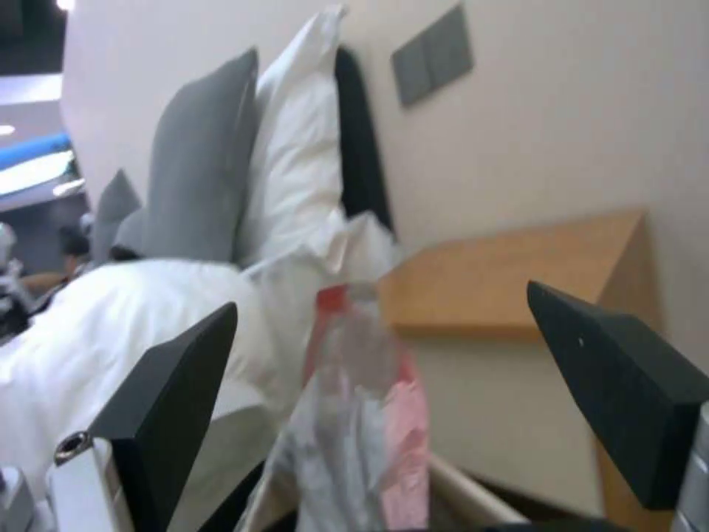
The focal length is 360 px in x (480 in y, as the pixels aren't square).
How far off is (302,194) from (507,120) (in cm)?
40.7

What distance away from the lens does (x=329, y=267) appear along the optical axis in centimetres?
70.8

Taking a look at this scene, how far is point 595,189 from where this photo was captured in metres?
0.571

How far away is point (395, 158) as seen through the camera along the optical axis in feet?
2.740

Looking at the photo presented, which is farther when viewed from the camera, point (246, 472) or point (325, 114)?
point (325, 114)

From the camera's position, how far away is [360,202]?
2.805 feet

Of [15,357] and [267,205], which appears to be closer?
[15,357]

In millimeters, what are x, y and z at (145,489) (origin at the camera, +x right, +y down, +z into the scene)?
(-44, 35, 74)

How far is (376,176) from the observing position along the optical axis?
86.0 centimetres

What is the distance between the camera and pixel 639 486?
0.258 ft

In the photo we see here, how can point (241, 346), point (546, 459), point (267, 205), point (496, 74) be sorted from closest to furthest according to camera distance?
point (546, 459) < point (241, 346) < point (496, 74) < point (267, 205)

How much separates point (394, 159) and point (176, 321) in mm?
559

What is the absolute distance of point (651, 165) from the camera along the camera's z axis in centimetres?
51.5

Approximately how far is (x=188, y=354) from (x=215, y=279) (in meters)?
0.475

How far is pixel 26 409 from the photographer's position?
0.388m

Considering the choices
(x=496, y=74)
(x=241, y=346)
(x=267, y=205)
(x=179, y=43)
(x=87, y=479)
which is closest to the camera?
(x=87, y=479)

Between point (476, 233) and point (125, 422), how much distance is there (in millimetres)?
723

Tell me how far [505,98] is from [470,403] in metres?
0.426

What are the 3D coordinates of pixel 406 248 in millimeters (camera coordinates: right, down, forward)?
(123, -36, 872)

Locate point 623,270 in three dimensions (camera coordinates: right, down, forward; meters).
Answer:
(0.307, 0.001, 0.407)

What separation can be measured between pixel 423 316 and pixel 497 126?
366 mm

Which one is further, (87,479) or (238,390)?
(238,390)

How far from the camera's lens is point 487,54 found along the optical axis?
0.639 m
